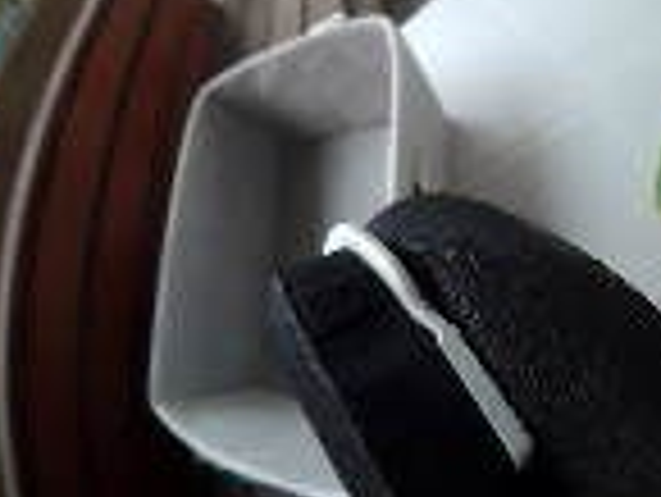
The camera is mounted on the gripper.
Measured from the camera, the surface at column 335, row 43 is 278 mm away.
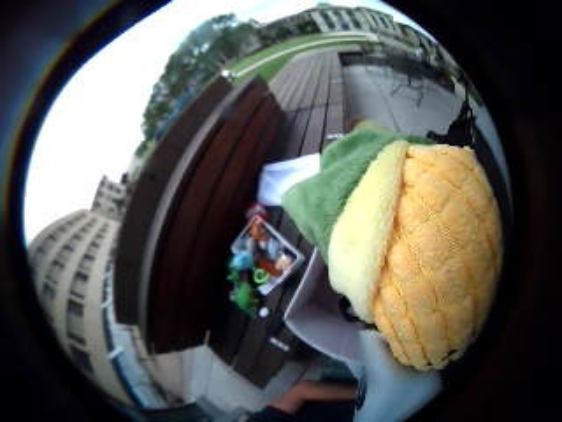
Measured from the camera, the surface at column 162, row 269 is 683 mm away.
